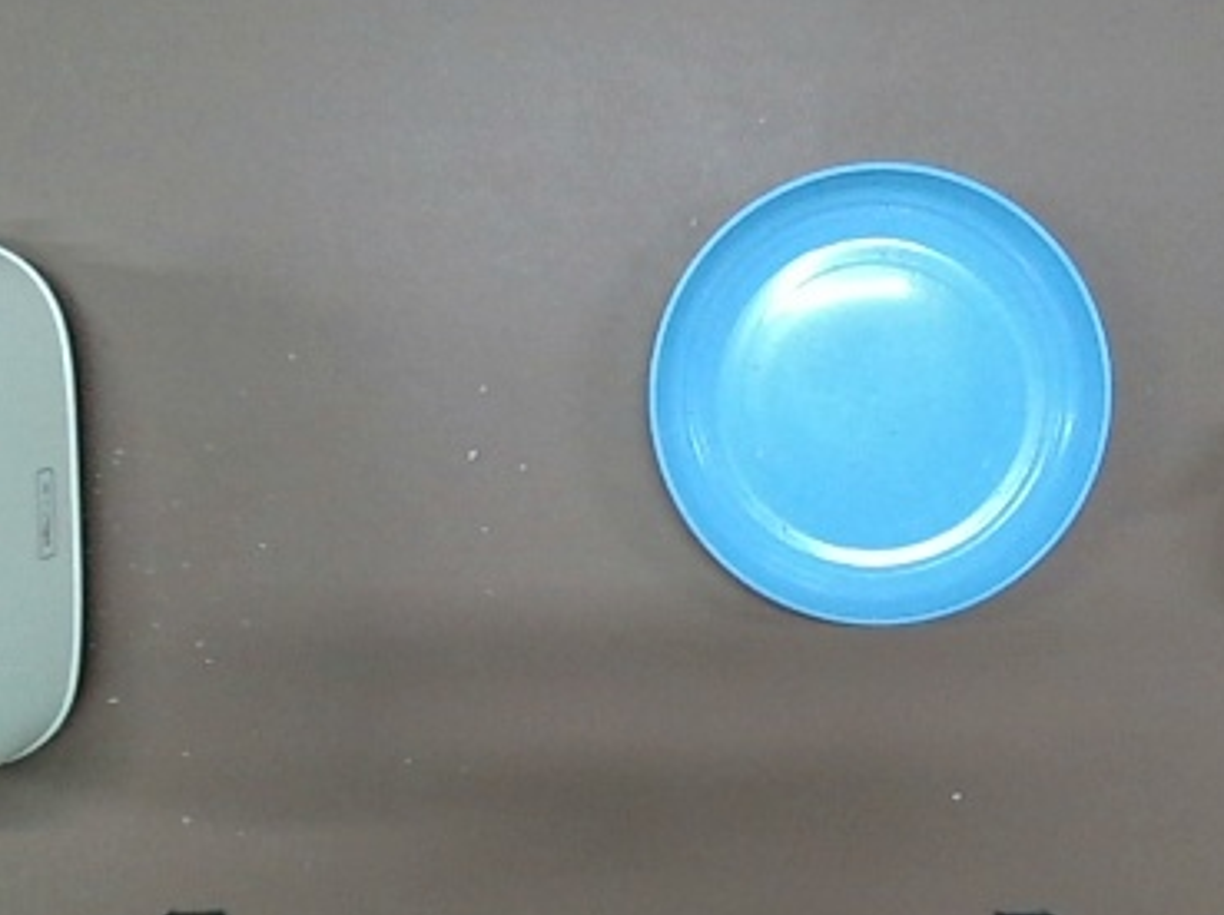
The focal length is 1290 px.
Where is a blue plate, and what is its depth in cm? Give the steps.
Position in the image: (880, 389)
Opposite edges: (651, 392), (1109, 392)
Size in pixels = 1109 - 651 = 458 px
Physical size ≈ 19.9 cm
Distance = focal length · physical size / size in pixels = 1290 · 19.9 / 458 = 56.1 cm
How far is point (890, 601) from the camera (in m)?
0.567
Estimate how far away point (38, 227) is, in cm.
56.5
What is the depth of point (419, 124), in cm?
56.4
